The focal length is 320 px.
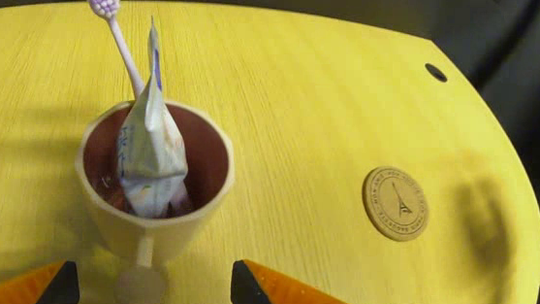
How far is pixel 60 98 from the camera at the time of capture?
230 mm

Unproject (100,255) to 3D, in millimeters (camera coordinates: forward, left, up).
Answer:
(172, 105, -81)

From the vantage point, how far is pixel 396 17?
0.534m

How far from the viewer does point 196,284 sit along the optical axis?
0.618ft

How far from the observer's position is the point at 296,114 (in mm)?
327

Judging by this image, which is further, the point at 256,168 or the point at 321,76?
the point at 321,76

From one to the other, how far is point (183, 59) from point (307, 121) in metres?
0.156

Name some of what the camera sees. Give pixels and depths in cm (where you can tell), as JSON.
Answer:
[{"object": "beige cup", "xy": [153, 223], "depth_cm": 11.2}, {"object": "round brown coaster", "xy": [398, 203], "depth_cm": 30.3}, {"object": "crumpled toothpaste tube", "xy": [147, 148]}, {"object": "toothbrush", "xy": [114, 30]}]

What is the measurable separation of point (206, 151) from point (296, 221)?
123 mm

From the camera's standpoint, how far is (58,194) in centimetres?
18.2

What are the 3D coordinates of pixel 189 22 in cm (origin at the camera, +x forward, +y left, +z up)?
(37.6, 9.8, 19.8)

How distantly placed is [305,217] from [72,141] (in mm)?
205

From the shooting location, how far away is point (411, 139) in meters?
0.381

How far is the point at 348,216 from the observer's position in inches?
10.68

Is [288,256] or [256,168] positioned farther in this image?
[256,168]

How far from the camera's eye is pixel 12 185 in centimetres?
16.9

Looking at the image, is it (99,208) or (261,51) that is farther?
(261,51)

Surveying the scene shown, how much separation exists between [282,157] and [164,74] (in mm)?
154
